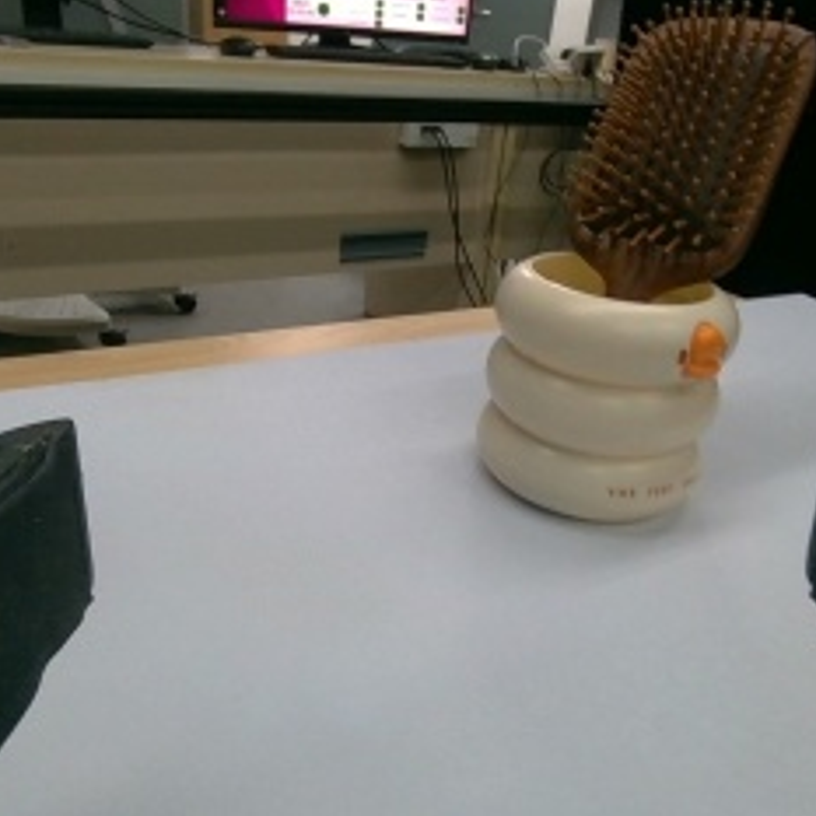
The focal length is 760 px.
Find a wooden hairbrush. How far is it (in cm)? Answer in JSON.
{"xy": [695, 124], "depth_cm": 31.8}
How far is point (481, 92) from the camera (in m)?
1.454
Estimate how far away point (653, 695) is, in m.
0.245
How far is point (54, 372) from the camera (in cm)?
47.3
